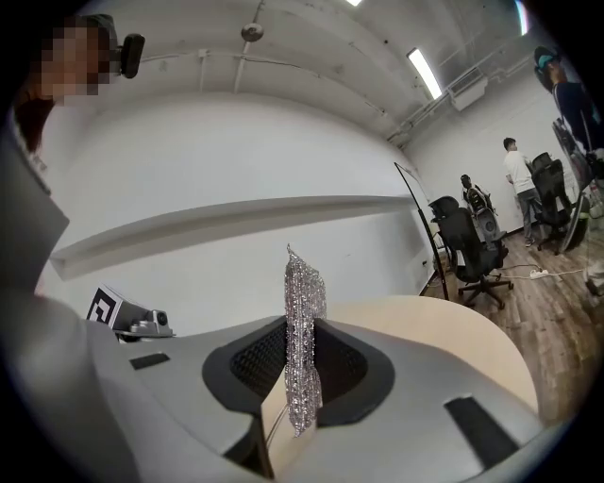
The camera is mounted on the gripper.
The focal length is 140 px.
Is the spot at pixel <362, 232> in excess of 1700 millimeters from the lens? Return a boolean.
false
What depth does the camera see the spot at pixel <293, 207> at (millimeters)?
The spot at pixel <293, 207> has a depth from the camera of 1071 millimeters.
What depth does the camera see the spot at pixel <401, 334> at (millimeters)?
The camera is separated from the spot at pixel <401, 334> by 318 millimeters.
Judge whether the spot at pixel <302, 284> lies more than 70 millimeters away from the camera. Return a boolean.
true
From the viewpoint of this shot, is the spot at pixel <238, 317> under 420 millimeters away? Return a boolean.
false
